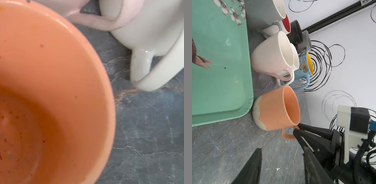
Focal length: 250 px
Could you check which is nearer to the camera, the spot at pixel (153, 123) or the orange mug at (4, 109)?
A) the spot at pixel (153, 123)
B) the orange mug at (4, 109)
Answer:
B)
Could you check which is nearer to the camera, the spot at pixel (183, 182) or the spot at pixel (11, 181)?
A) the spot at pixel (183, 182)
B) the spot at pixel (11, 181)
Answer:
B)
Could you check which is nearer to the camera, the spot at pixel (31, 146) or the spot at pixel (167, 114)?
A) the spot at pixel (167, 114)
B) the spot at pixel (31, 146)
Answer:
B)
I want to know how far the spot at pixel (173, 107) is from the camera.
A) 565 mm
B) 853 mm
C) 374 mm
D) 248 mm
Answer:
D)
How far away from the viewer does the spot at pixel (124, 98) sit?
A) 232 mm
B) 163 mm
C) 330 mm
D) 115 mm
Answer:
A)
